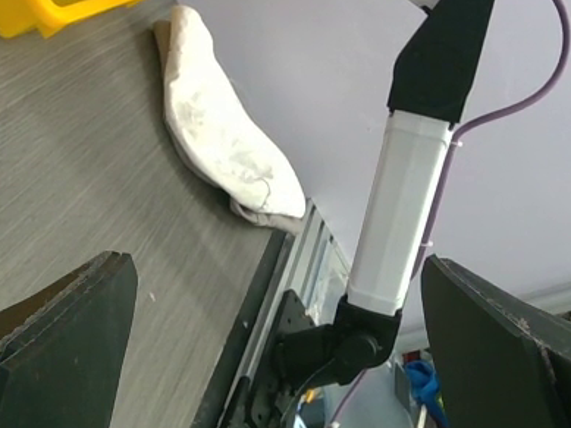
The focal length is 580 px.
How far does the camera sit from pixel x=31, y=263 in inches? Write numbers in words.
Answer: Fifteen inches
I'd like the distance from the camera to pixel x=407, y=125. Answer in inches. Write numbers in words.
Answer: Eighteen inches
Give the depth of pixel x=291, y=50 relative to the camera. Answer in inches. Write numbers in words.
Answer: Thirty inches
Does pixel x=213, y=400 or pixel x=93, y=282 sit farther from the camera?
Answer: Pixel x=213, y=400
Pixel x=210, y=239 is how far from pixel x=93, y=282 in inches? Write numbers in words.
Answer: Nineteen inches
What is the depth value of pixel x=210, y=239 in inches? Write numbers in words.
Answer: Twenty-four inches
